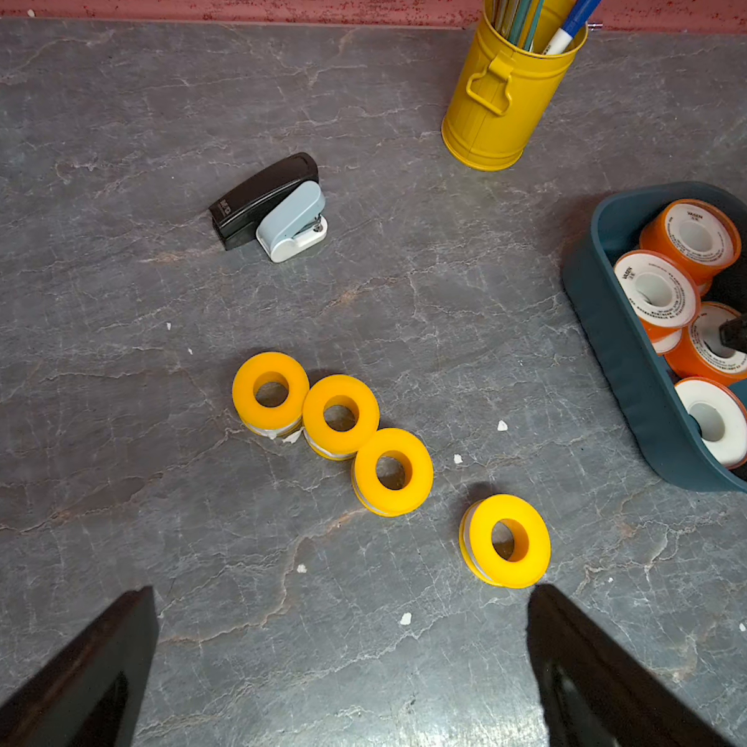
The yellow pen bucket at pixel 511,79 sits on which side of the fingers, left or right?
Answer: For the yellow pen bucket at pixel 511,79, it's right.
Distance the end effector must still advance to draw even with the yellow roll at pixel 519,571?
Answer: The yellow roll at pixel 519,571: 13.5 centimeters.
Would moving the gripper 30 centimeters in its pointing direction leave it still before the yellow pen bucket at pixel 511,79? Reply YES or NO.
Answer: YES
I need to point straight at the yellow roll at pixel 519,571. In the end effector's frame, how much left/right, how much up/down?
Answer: In the tool frame, pointing the fingers straight at the yellow roll at pixel 519,571 calls for a shift of 12.4 centimeters right and 15.7 centimeters down.
